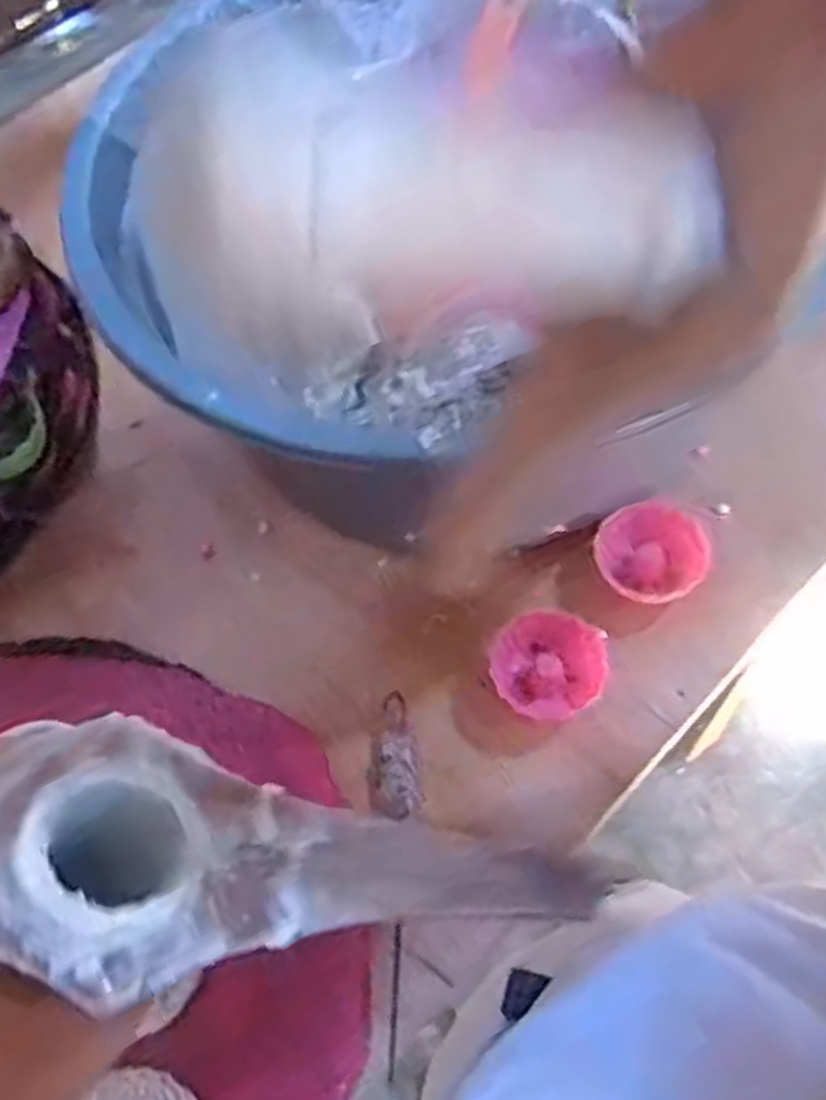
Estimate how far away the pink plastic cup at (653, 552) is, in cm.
51.4
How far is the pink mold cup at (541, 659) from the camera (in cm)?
48.8
